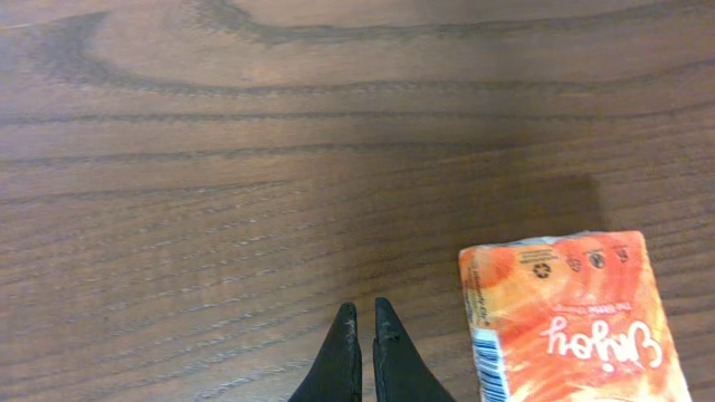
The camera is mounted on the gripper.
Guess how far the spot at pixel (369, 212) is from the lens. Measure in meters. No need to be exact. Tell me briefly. The spot at pixel (369, 212) sits 0.15 metres from the camera.
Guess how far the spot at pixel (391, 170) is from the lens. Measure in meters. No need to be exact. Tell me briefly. The spot at pixel (391, 170) sits 0.15 metres from the camera.
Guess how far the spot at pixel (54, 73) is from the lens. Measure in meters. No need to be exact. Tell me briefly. The spot at pixel (54, 73) sits 0.17 metres from the camera.
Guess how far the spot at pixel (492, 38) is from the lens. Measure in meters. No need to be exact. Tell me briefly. The spot at pixel (492, 38) sits 0.16 metres from the camera.
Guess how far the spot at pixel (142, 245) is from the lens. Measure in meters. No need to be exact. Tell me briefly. The spot at pixel (142, 245) sits 0.15 metres from the camera.
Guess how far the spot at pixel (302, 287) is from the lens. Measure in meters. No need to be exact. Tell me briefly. The spot at pixel (302, 287) sits 0.14 metres from the camera.
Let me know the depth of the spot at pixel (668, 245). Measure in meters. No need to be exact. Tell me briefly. The distance between the lens and the spot at pixel (668, 245) is 0.14 metres.
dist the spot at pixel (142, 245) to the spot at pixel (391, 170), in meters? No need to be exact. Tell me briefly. From the spot at pixel (142, 245) to the spot at pixel (391, 170) it is 0.11 metres.
